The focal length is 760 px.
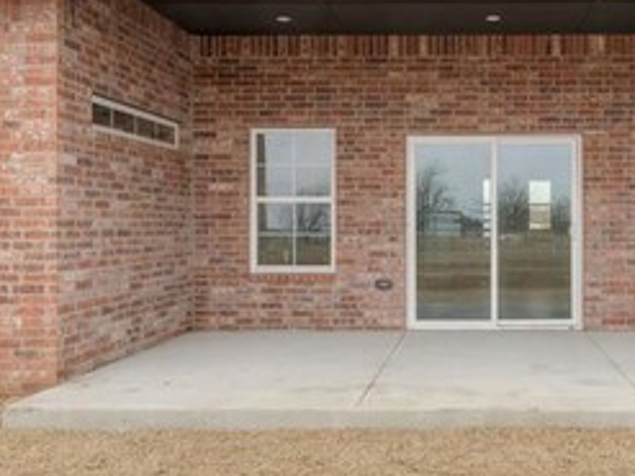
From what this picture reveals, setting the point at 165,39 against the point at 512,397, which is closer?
the point at 512,397

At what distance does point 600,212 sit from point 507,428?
418 centimetres

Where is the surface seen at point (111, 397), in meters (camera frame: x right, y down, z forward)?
(-1.46, 1.18, 6.03)

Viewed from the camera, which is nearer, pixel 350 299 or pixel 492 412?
pixel 492 412

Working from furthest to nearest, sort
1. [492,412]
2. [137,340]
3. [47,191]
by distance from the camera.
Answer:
[137,340] → [47,191] → [492,412]

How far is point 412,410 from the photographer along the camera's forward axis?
531 centimetres

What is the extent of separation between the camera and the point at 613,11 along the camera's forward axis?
7.09 meters

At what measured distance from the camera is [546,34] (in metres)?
8.39

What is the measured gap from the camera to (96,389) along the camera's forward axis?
248 inches

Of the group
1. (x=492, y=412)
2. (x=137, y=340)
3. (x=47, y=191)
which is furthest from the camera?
(x=137, y=340)

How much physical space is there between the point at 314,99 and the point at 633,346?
4576mm

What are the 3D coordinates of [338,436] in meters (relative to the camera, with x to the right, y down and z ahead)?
(0.17, 1.35, 5.24)

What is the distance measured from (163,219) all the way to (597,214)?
486 centimetres

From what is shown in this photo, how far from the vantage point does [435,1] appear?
6.90 m

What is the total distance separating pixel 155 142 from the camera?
843cm

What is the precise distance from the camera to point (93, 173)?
7154 millimetres

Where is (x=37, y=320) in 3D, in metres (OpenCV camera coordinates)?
(-2.15, 0.65, 6.60)

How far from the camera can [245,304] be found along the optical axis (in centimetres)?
920

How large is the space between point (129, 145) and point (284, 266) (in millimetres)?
2287

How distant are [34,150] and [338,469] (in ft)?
12.1

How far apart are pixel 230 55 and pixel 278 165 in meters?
1.40

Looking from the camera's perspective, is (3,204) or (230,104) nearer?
(3,204)

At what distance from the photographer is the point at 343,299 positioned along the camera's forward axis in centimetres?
900
